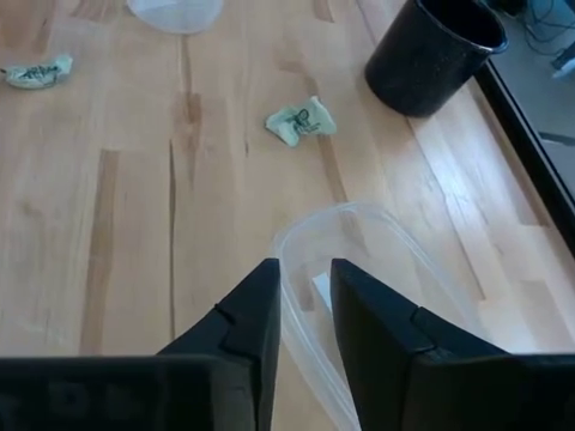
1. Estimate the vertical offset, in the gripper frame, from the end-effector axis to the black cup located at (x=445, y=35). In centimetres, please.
Up 8.0 centimetres.
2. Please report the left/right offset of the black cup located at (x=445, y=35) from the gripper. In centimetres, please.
Right 12.4 centimetres.
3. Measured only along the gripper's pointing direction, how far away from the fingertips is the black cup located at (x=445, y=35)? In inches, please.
9.7 inches.
